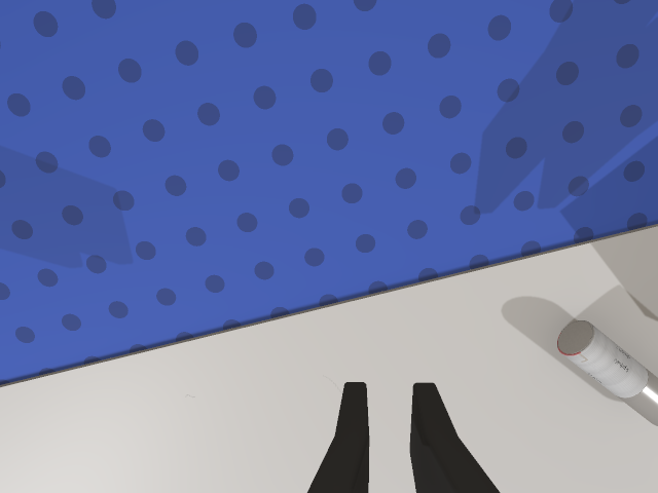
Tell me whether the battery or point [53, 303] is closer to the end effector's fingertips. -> The battery.
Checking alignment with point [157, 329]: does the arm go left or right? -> Left.
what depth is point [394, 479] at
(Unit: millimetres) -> 191 millimetres.
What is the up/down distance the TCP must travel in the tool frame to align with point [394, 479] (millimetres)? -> Down by 71 millimetres.
